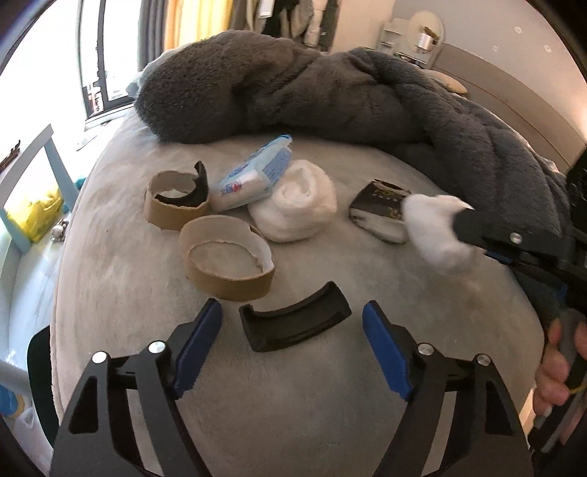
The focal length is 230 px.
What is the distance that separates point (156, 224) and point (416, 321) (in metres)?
0.183

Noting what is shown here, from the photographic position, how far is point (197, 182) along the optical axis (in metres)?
0.139

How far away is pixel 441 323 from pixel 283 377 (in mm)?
115

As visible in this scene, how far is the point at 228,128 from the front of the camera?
23.4 cm

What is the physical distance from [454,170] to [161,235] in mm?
346

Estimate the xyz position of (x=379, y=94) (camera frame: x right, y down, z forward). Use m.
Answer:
(0.128, -0.219, 0.259)

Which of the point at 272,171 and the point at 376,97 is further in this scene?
the point at 376,97

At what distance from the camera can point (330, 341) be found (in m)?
0.109

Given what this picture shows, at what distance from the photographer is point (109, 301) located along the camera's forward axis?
9.7 centimetres

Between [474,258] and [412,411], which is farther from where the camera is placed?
[474,258]

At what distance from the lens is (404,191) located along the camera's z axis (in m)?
0.195

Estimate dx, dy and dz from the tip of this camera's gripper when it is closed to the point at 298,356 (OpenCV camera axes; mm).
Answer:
(4, 21, -29)

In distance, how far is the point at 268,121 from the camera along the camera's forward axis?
9.27 inches

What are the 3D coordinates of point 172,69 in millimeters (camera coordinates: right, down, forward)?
(-116, -170, 147)

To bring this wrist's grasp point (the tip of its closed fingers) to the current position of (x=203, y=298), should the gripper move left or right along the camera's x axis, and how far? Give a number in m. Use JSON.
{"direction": "left", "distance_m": 0.047}

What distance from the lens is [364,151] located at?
11.70 inches

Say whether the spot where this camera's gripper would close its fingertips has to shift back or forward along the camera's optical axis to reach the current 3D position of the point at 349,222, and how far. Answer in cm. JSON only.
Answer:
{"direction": "forward", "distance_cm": 5.2}

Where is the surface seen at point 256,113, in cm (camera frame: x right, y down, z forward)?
(-3.9, -14.6, 22.1)

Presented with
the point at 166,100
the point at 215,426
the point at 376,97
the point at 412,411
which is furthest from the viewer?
the point at 376,97

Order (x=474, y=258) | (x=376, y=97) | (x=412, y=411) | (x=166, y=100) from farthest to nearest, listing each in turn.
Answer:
1. (x=376, y=97)
2. (x=166, y=100)
3. (x=474, y=258)
4. (x=412, y=411)

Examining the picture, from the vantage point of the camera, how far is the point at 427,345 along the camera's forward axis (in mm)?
69

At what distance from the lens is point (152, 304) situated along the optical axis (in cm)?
10.3

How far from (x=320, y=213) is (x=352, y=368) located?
9.3 cm

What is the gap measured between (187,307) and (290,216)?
3.15 inches

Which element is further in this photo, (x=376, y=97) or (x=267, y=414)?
(x=376, y=97)

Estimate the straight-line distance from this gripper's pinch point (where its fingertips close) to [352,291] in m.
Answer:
0.038

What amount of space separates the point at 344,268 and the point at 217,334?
89 millimetres
